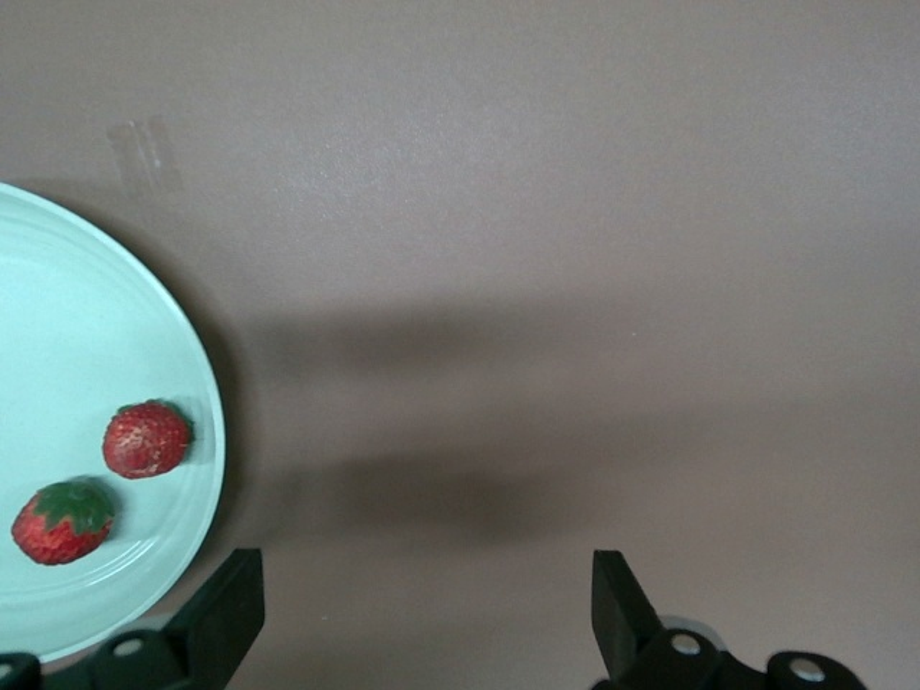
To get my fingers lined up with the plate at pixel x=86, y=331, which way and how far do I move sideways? Roughly 14.5cm to the left.
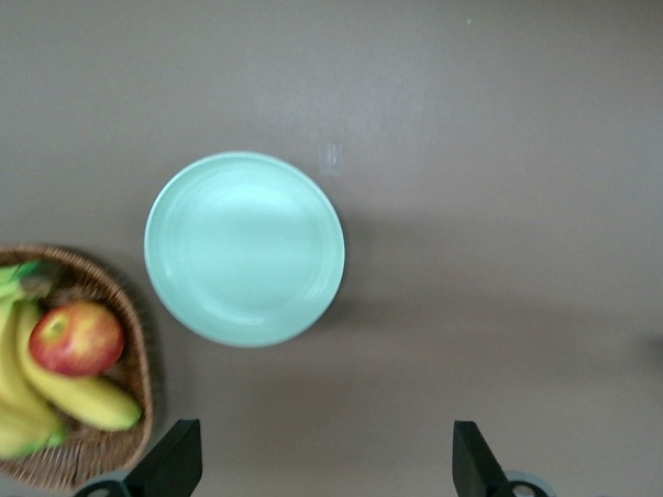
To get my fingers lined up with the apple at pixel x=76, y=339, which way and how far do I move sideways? Roughly 25.0cm to the left.
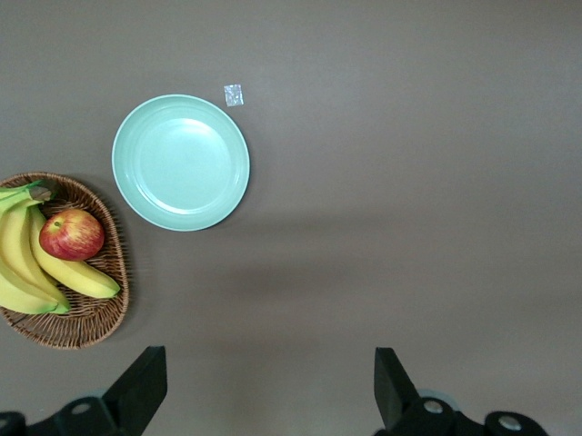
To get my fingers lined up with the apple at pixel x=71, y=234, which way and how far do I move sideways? Roughly 29.4cm to the left.
